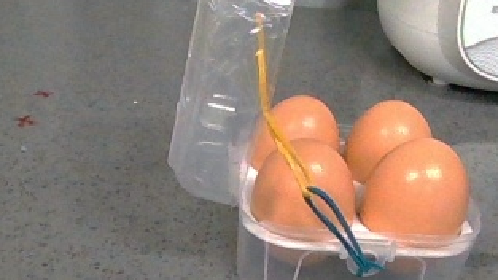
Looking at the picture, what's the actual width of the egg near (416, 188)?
Around 4.1 cm
